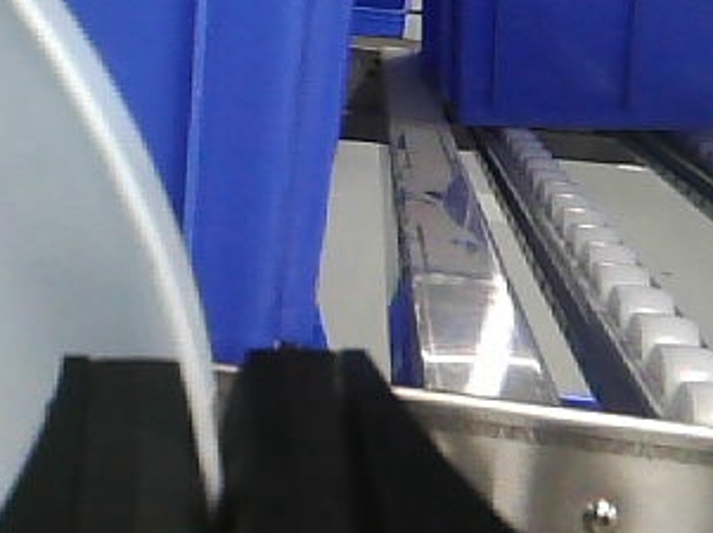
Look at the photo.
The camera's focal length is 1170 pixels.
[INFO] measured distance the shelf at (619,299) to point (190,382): 0.423m
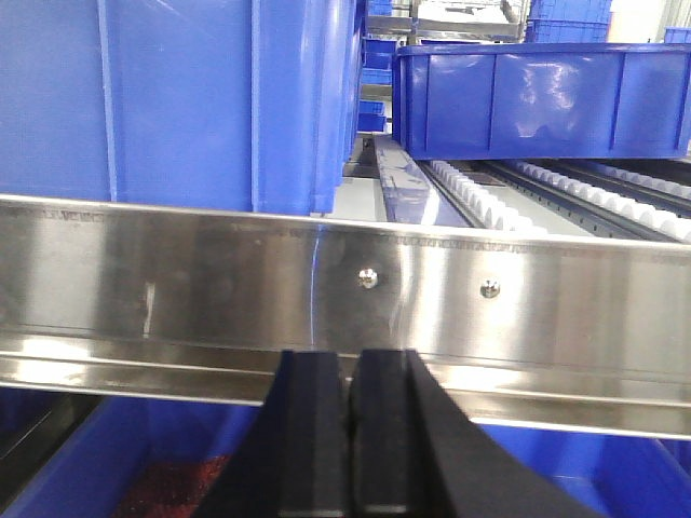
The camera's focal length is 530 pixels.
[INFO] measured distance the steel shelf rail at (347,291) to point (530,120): 0.643m
